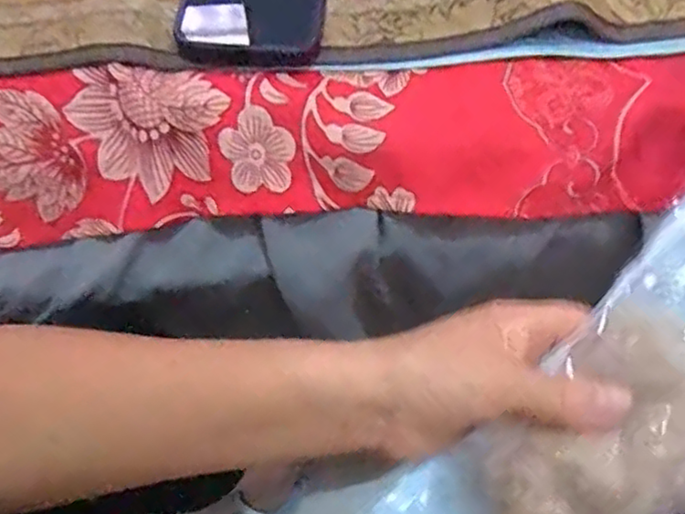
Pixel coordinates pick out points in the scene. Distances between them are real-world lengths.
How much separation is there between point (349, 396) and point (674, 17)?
0.279m

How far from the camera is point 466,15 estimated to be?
38.7cm

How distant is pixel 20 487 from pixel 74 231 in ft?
0.495

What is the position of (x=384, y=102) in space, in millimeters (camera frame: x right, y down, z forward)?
(23, -80, 362)

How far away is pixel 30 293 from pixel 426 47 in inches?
10.22

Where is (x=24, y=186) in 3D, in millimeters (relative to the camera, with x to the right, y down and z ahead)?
(-172, -36, 374)

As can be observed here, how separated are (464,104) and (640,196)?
0.105 m

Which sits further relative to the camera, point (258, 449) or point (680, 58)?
point (680, 58)

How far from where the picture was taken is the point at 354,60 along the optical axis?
377mm

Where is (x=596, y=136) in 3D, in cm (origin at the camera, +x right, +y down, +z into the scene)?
(13.4, -6.2, 35.3)

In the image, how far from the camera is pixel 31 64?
37.2 centimetres

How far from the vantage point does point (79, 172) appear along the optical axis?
370 millimetres

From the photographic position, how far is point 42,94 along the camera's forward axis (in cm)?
36.8

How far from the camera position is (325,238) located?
0.371m

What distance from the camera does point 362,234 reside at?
36.9cm

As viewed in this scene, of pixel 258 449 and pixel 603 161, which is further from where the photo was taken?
pixel 603 161

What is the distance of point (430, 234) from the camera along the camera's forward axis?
367 mm

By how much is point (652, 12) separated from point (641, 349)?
0.203 m

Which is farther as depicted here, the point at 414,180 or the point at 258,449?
the point at 414,180

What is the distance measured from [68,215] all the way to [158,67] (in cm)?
9.4

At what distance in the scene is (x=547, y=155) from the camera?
357 millimetres
